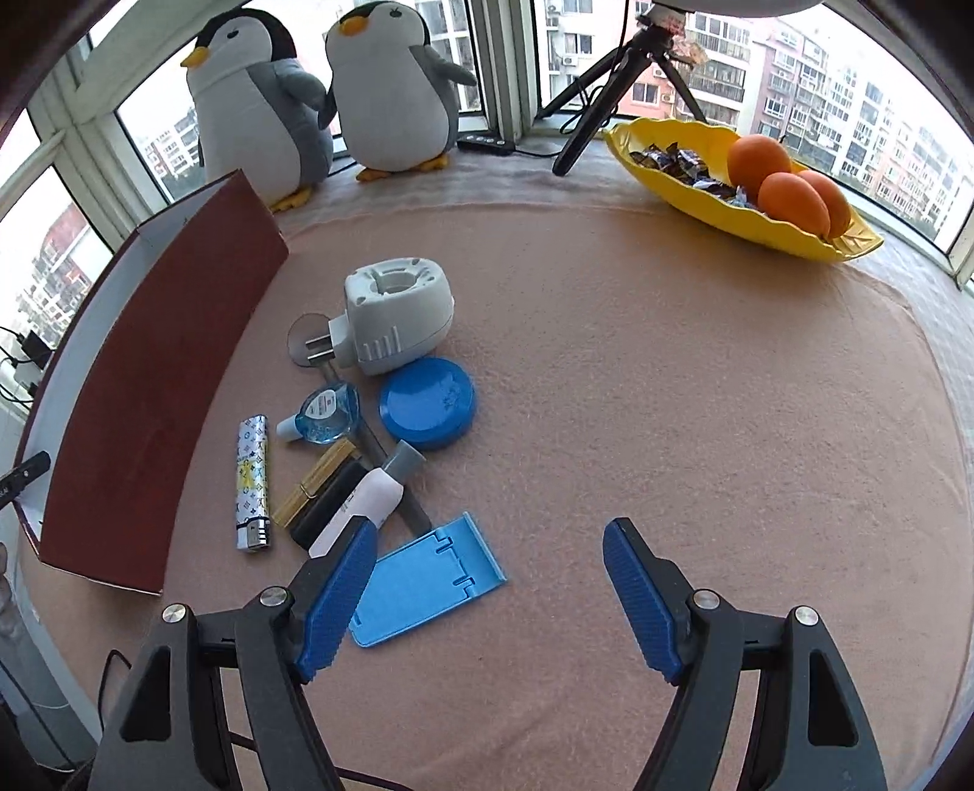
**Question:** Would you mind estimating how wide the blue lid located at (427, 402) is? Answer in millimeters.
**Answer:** 49 mm.

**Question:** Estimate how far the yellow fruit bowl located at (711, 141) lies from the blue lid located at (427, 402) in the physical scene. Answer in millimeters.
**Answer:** 409 mm.

